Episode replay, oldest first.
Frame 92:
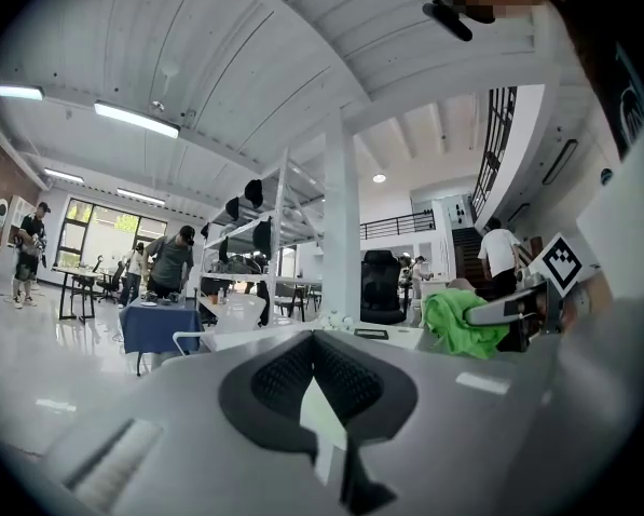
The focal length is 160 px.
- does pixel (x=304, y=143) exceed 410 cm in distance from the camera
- No
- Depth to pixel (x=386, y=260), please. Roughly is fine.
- 192 cm
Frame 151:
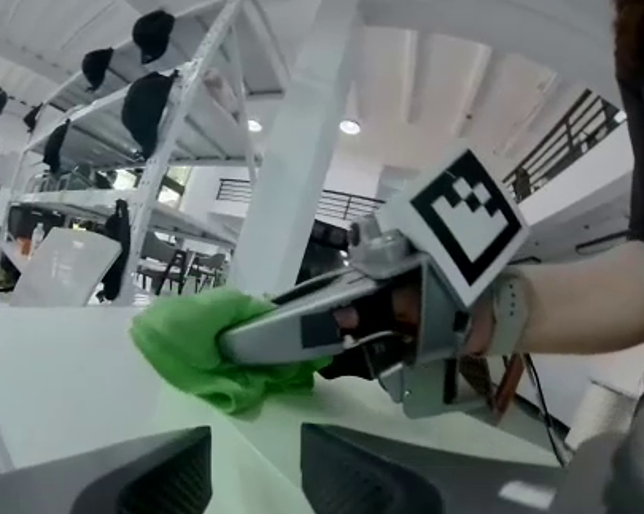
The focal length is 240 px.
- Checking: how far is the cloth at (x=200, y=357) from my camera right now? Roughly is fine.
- 12 cm
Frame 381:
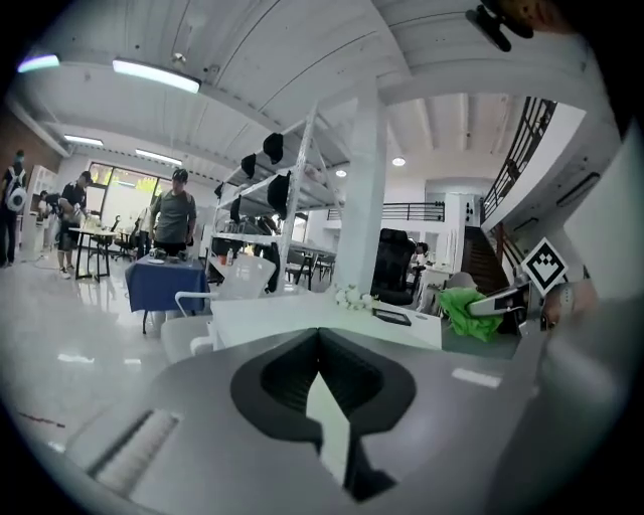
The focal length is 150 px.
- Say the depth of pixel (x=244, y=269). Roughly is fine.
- 89 cm
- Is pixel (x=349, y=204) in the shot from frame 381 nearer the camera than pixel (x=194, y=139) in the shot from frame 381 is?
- Yes
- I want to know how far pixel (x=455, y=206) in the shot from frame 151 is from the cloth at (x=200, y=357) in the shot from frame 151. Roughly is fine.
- 16 cm
